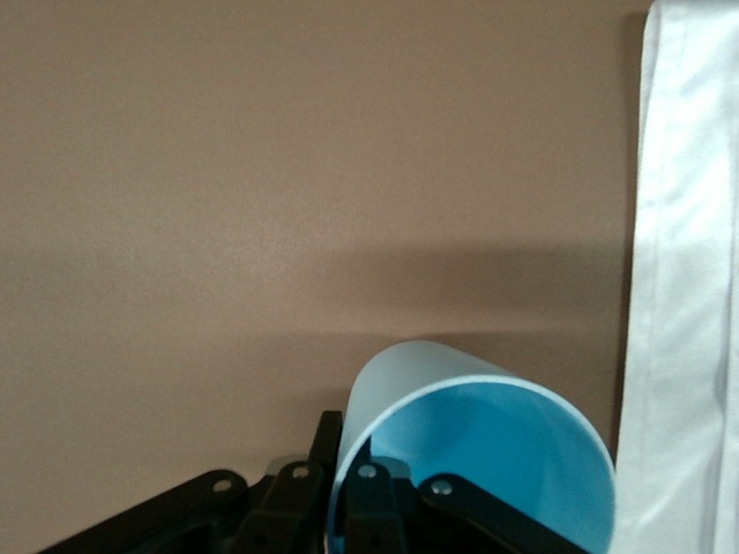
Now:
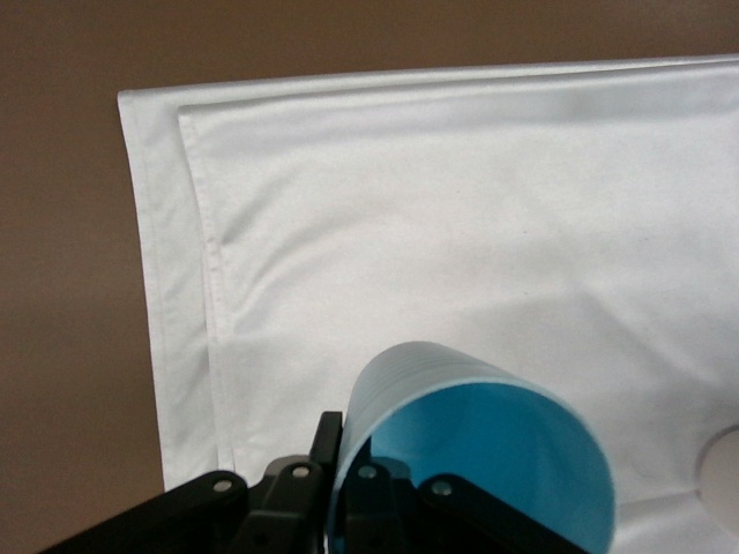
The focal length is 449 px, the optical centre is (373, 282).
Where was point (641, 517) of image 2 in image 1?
out of view
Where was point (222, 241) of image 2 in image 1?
out of view
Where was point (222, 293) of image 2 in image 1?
out of view
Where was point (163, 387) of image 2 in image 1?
[628, 490]
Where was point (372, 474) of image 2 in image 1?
on the gripper
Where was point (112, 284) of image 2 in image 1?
[573, 315]
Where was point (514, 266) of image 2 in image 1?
out of view
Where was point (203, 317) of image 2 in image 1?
[716, 389]
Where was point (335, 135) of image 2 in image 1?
out of view
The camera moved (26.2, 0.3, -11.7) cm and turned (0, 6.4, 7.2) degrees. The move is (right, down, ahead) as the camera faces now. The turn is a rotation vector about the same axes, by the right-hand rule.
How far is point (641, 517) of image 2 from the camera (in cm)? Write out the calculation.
Match in image 1: out of view, so can't triangulate
Estimated depth ≈ 36.4 cm
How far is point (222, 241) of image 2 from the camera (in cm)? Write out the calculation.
Match in image 1: out of view, so can't triangulate
Estimated depth ≈ 33.1 cm
